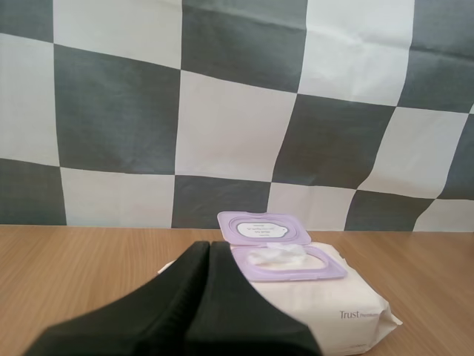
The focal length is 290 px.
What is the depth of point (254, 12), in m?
0.35
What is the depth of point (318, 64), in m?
0.37
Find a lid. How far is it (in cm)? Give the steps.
Position in the image: (244, 229)
Opposite edges: (221, 228), (306, 231)
Apparent span = √((306 - 221)² + (231 - 228)²) = 85 px
Real span ≈ 10.9 cm
Depth = focal length × real span / apparent span = 290 × 10.9 / 85 = 37.2 cm
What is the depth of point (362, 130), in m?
0.43
